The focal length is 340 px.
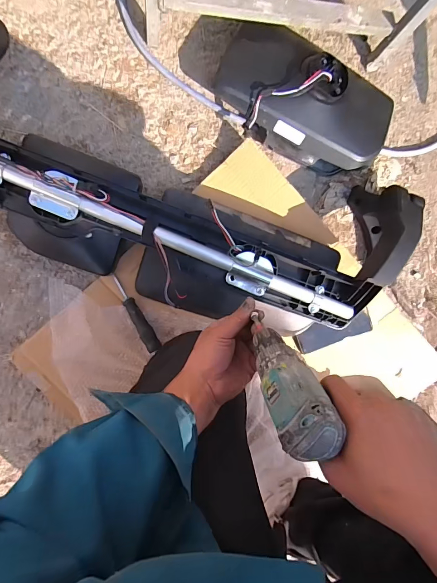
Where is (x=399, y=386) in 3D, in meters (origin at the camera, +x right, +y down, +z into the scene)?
(0.407, 0.214, 0.763)

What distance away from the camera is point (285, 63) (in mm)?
644

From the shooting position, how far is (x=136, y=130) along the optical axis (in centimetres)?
67.8

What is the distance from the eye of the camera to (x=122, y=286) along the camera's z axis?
65.5 cm

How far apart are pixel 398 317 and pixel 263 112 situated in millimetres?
500

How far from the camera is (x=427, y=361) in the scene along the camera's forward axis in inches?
29.21

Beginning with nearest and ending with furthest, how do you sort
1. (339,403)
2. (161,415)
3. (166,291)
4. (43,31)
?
(339,403)
(161,415)
(166,291)
(43,31)

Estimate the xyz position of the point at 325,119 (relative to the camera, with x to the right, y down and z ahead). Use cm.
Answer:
(21.5, -34.6, 68.3)

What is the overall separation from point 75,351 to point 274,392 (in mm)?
428

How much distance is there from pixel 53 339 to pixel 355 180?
2.301ft

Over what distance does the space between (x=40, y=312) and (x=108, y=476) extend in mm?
413

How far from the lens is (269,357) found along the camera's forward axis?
355mm

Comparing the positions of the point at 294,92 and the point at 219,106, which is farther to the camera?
the point at 219,106

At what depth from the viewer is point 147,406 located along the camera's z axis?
1.273 ft

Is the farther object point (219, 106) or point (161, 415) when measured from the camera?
point (219, 106)

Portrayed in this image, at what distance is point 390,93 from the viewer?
77.7 centimetres

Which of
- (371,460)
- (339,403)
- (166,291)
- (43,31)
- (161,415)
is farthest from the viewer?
(43,31)

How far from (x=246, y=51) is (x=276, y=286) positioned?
44.9cm

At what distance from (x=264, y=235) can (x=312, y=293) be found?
13.6 centimetres

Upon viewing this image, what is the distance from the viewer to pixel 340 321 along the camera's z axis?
2.048ft

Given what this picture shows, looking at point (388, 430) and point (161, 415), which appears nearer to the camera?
point (388, 430)

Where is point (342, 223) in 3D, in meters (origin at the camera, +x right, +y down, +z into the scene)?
(0.275, -0.151, 0.753)

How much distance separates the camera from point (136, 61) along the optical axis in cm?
67.8
